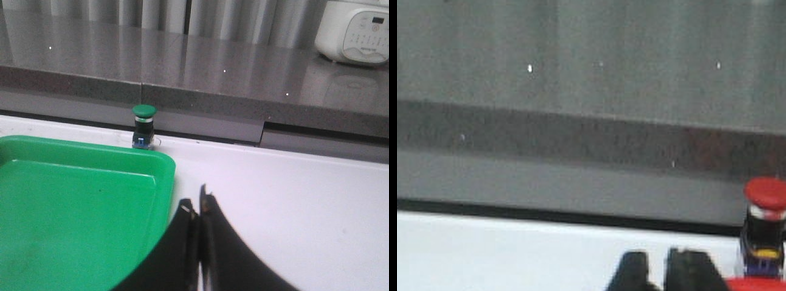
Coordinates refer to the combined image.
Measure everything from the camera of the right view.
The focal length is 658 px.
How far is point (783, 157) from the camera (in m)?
0.540
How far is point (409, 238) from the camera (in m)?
0.516
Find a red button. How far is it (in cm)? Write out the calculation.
Pixel: (768, 223)
Edges: (742, 225), (784, 229)
Apparent size = √((784 - 742)² + (229 - 225)²) = 42 px
True size ≈ 3.0 cm
Depth = focal length · true size / apparent size = 658 · 3.0 / 42 = 47.0 cm
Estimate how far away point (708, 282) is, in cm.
10.7
